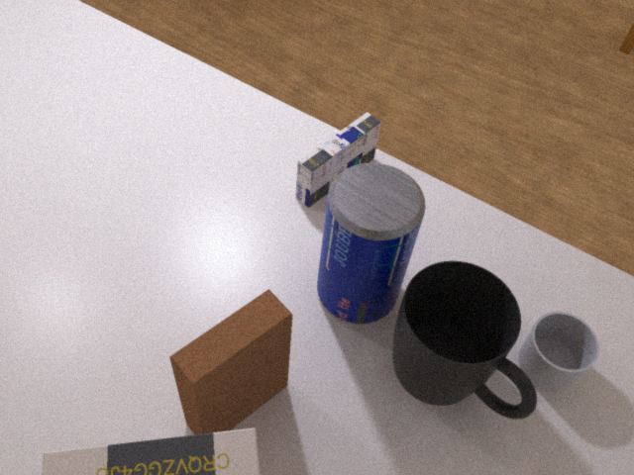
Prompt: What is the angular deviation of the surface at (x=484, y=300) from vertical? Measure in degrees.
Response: 2°.

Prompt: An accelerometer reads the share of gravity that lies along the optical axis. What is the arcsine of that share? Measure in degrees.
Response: 54°.

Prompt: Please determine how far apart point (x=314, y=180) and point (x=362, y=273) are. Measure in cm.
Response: 12.9 cm.

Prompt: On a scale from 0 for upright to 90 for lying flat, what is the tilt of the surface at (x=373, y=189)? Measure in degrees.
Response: 90°.

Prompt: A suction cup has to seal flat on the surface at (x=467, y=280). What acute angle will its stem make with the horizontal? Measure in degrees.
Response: 1°.

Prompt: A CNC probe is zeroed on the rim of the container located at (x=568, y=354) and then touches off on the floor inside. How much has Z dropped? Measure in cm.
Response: 3.5 cm.

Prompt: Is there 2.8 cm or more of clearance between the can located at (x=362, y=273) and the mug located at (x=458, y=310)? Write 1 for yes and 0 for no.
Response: 0

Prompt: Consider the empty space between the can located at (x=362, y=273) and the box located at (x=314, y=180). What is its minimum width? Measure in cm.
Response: 5.8 cm.

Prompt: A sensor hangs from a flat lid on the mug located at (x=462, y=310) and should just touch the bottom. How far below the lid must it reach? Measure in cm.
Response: 7.8 cm.

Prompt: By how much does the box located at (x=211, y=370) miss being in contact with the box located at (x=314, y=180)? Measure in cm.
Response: 15.2 cm.

